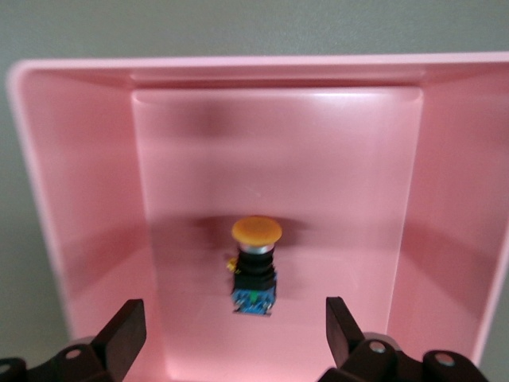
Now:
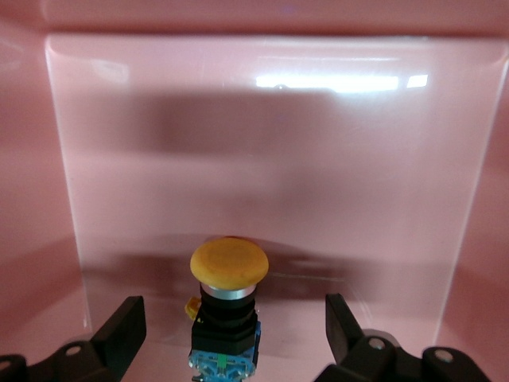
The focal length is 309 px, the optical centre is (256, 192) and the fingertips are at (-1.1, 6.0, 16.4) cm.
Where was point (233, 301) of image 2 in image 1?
[260, 255]
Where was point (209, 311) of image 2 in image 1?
[244, 262]
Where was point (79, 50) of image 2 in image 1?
[155, 99]
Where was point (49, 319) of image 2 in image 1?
[124, 269]
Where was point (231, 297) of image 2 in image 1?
[259, 252]
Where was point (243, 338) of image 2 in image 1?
[267, 280]
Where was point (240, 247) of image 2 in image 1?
[263, 220]
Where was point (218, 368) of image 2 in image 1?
[250, 302]
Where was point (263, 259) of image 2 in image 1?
[278, 227]
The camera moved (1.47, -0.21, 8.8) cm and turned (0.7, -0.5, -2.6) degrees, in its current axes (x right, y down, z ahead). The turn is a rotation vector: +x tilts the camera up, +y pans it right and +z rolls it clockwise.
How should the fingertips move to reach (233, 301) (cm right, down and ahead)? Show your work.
Same point in image 1: (260, 255)
Lens distortion: small
Corrected for the turn = (260, 255) rotated by (-0.7, 0.5, 2.6) degrees = (260, 259)
Disparity in y = 259 - 301 = -42 px
Pixels from centre = 259 - 192 = 67 px
Depth = (focal length * move down - pixels from centre * move ahead) / disparity = (309 * (-0.21) - 67 * 8.8) / (-42) = (-64.89 - 589.6) / (-42) = -654.49 / (-42) = 15.6 cm
Right of the camera = (x - centre x) * depth / focal length = (233 - 256) * 15.6 / 309 = -1.2 cm
Down from the camera = (y - centre y) * depth / focal length = (301 - 192) * 15.6 / 309 = 5.5 cm
Offset = (right, down, depth) - fingertips = (-1.2, 5.5, 15.6) - (-1.1, 6.0, 16.4) = (-0.1, -0.5, -0.8) cm
Between the fingers? yes
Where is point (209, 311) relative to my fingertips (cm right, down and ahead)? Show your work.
Same point in image 1: (244, 262)
Lens distortion: small
Corrected for the turn = (244, 262) rotated by (-0.7, 0.5, 2.6) degrees = (243, 265)
Disparity in y = 265 - 311 = -46 px
Pixels from centre = 265 - 192 = 73 px
Depth = (focal length * move down - pixels from centre * move ahead) / disparity = (309 * (-0.21) - 73 * 8.8) / (-46) = (-64.89 - 642.4) / (-46) = -707.29 / (-46) = 15.4 cm
Right of the camera = (x - centre x) * depth / focal length = (209 - 256) * 15.4 / 309 = -2.3 cm
Down from the camera = (y - centre y) * depth / focal length = (311 - 192) * 15.4 / 309 = 5.9 cm
Offset = (right, down, depth) - fingertips = (-2.3, 5.9, 15.4) - (-1.1, 6.0, 16.4) = (-1.2, -0.1, -1.0) cm
Between the fingers? yes
